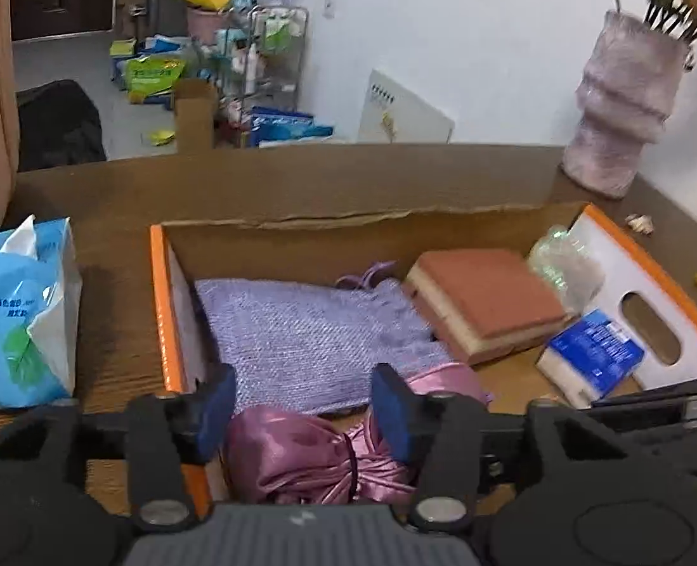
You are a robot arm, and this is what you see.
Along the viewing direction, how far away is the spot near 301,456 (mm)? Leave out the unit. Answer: 171
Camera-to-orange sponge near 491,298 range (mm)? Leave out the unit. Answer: 280
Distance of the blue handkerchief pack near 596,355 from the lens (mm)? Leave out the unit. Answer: 281
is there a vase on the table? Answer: yes, at the back right
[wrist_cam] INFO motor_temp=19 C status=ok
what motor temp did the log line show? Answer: The log line shows a motor temp of 19 C.
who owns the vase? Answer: Can't tell who owns it from a photo.
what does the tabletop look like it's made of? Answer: dark brown wood
